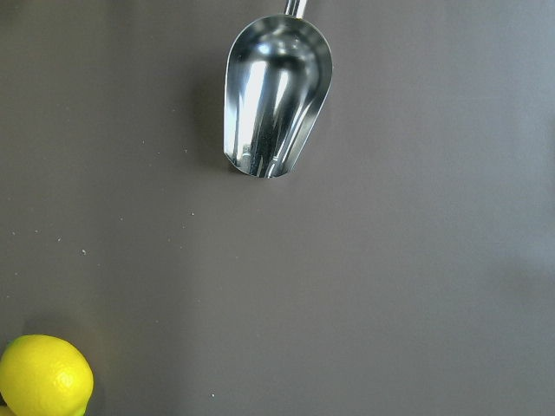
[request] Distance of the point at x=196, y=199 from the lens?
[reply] 399 mm
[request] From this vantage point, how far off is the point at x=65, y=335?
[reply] 394 mm
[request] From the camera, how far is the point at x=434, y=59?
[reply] 408 mm
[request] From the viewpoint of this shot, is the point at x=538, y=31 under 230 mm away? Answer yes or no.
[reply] no
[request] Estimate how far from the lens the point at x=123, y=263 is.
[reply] 396 mm
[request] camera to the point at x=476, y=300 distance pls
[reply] 404 mm
